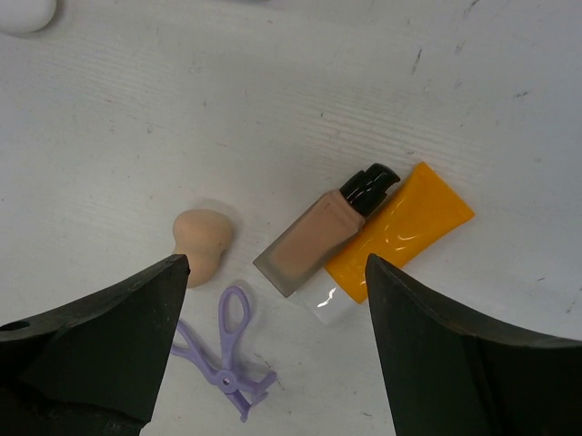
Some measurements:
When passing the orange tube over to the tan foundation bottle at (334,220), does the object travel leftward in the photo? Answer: yes
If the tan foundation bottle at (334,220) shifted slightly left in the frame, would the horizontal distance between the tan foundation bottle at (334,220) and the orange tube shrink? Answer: no
